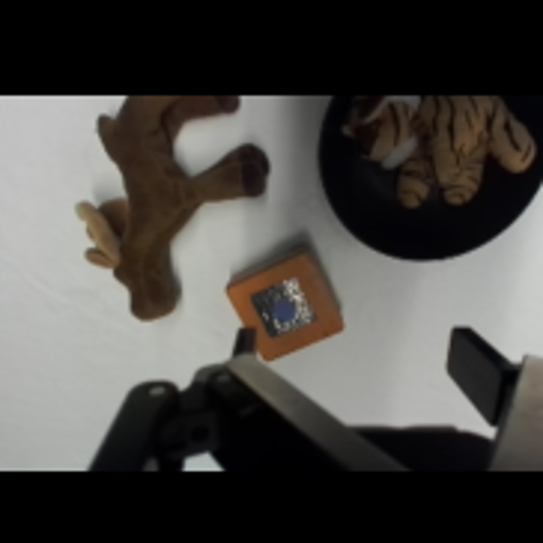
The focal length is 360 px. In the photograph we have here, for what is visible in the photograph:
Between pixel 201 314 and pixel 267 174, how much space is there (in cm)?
17.2

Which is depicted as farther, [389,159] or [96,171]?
[96,171]

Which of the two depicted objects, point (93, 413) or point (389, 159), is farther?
point (93, 413)

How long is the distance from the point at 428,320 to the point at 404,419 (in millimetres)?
129

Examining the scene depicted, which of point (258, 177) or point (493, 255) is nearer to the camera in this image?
point (258, 177)

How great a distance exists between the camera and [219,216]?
372 millimetres

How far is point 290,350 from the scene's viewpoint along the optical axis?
0.37 meters

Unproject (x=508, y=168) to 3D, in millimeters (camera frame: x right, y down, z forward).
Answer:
(184, -80, 278)

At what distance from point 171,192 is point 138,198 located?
0.098 ft

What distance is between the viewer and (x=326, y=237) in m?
0.37

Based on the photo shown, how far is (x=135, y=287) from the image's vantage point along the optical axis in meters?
0.35

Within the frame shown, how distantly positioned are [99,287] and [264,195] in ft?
0.69

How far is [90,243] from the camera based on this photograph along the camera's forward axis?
15.39 inches

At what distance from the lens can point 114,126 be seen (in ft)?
1.08

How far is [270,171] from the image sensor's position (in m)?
0.36

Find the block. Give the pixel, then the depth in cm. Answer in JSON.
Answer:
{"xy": [287, 305], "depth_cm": 35.4}

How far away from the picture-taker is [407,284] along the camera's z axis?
377 millimetres

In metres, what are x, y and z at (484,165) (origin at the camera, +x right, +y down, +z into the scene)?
(0.195, -0.097, 0.329)
